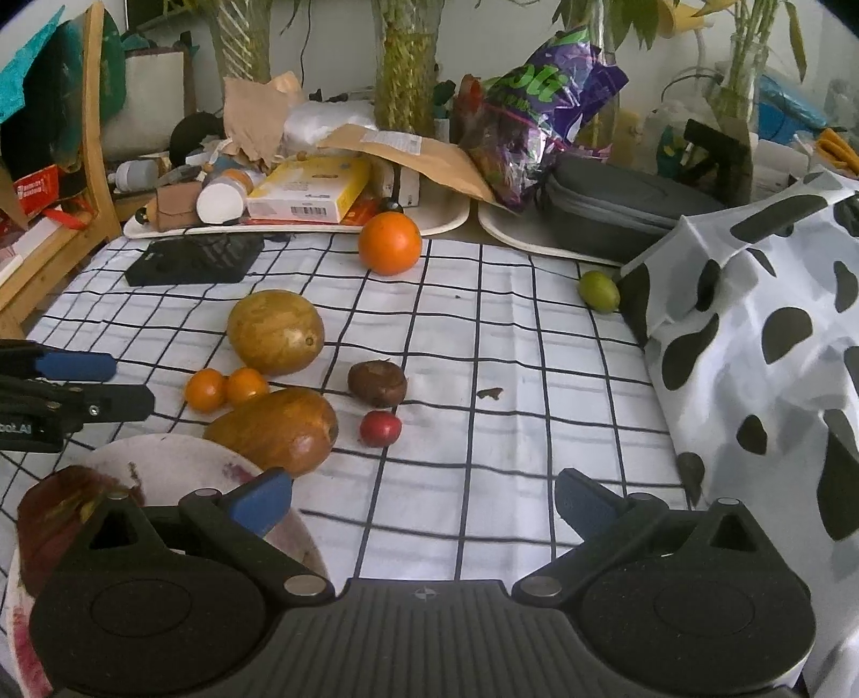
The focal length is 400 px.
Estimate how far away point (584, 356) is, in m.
0.27
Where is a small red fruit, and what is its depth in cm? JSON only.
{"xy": [380, 427], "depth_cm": 20.9}
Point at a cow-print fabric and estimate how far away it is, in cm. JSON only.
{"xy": [741, 308], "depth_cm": 20.4}
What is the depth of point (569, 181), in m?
0.31
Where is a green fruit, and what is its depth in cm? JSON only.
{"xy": [597, 289], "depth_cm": 29.3}
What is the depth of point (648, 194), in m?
0.29
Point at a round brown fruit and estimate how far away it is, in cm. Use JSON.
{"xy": [275, 331], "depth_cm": 22.1}
